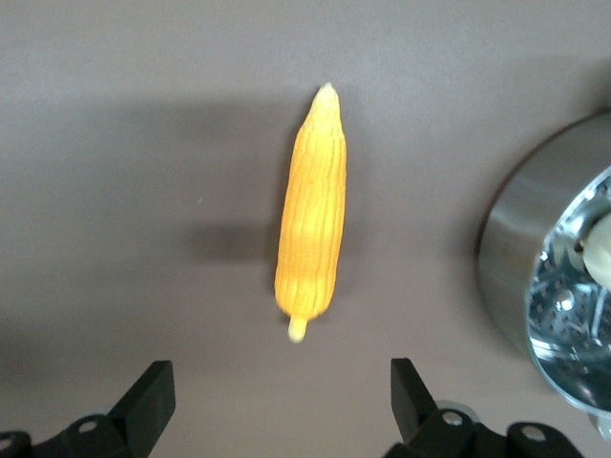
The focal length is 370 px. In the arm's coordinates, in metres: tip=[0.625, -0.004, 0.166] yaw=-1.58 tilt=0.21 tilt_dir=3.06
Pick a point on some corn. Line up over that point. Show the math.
Corn: at (315, 200)
Going straight down, the gripper lands at: (294, 254)
Gap right in the image: about 0.017 m
Gap up in the image: about 0.042 m
Image right, in the arm's axes = (cos(yaw), sin(yaw)) = (cos(-1.58), sin(-1.58)) = (-0.009, -1.000)
Image up, in the arm's axes = (-sin(yaw), cos(yaw)) = (1.000, -0.009)
Move = gap right * image right + gap up * image up = 0.017 * (-0.009, -1.000) + 0.042 * (1.000, -0.009) = (0.042, -0.017) m
New position = tip + move = (0.625, -0.004) + (0.042, -0.017) = (0.667, -0.021) m
Distance to move = sqrt(0.042^2 + (-0.017)^2) = 0.045 m
Lined up before the move (within 0.02 m)? 0.045 >= 0.02, so no
